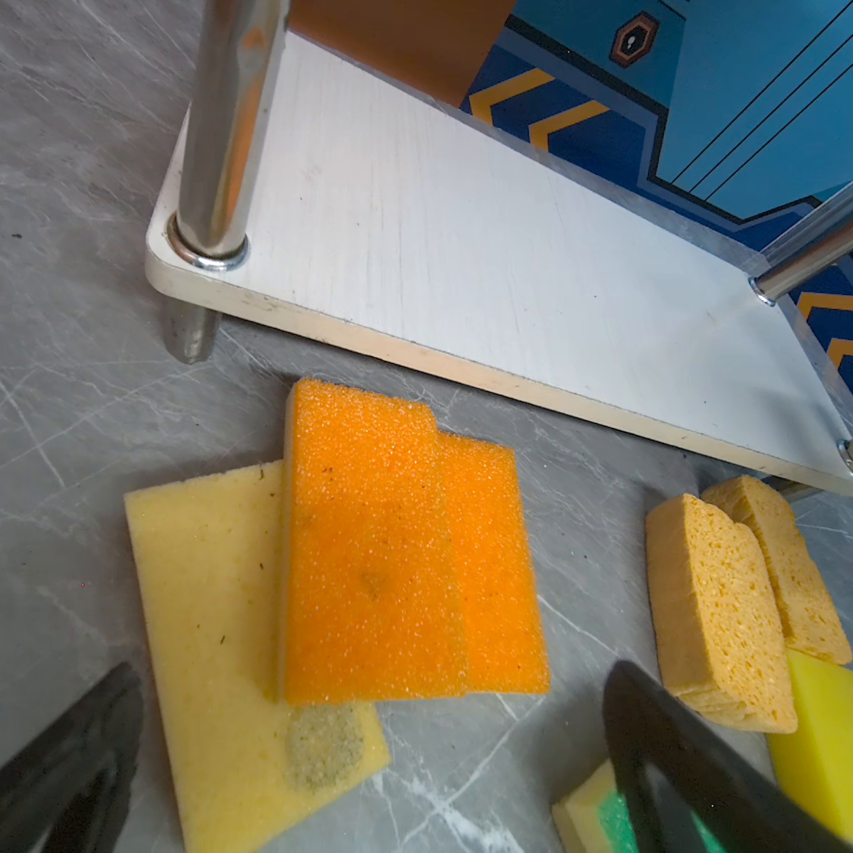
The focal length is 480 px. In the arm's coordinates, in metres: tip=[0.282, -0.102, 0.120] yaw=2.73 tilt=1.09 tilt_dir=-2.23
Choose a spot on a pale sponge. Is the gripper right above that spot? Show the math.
Pale sponge: pixel (205, 591)
Spot straight below the gripper: (260, 718)
Gap right in the image ≈ -0.024 m
Gap up in the image ≈ 0.035 m
Image right, in the arm's axes = (cos(yaw), sin(yaw)) = (cos(2.73), sin(2.73)) = (-0.916, 0.400)
Image up, in the arm's axes = (-sin(yaw), cos(yaw)) = (-0.400, -0.916)
Move = gap right * image right + gap up * image up = -0.024 * (-0.916, 0.400) + 0.035 * (-0.400, -0.916) = (0.008, -0.042) m
Goal = tip + move = (0.282, -0.102) + (0.008, -0.042) = (0.290, -0.144) m
Distance to move = sqrt(0.008^2 + (-0.042)^2) = 0.043 m
Lined up (within 0.02 m)? 0.043 >= 0.02, so no
